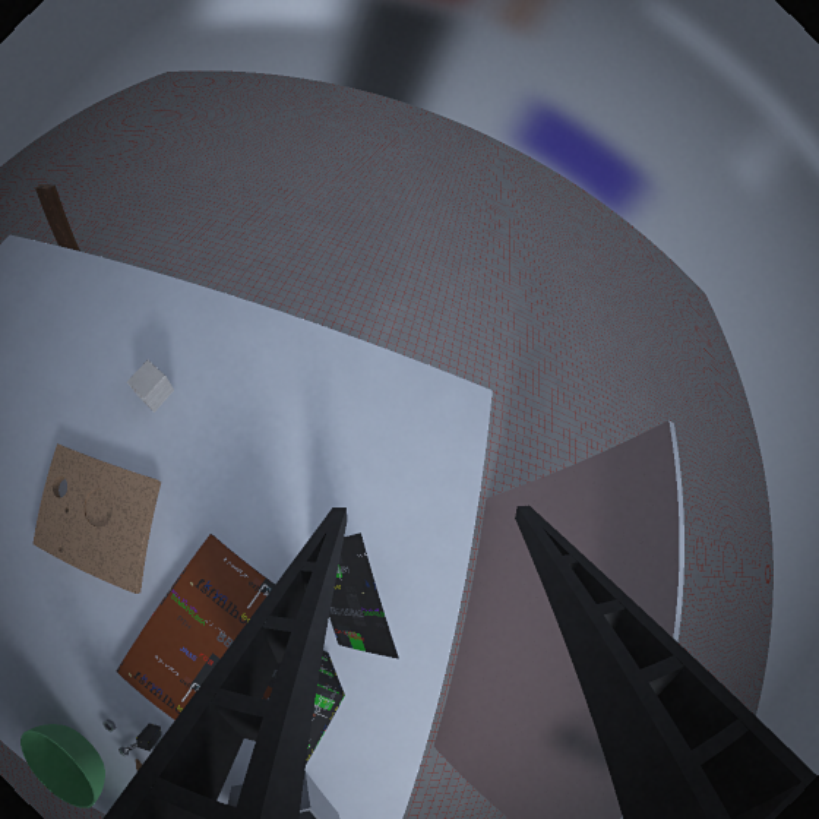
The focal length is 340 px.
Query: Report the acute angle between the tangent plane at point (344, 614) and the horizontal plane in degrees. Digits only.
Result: 68
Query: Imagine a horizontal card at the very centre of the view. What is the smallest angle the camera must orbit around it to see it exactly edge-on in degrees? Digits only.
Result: 59
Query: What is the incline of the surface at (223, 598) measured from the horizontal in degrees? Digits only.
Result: 0
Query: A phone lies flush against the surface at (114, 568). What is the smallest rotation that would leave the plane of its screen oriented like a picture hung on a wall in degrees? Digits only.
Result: 90
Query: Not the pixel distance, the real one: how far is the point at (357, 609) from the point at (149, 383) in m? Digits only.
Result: 0.37
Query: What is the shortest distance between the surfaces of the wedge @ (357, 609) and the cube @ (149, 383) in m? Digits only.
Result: 0.28
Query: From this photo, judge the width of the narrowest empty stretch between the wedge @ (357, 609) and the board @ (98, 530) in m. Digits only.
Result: 0.21
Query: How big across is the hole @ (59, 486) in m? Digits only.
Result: 0.03
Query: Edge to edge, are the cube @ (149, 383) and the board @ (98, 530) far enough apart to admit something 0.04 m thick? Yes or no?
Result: Yes
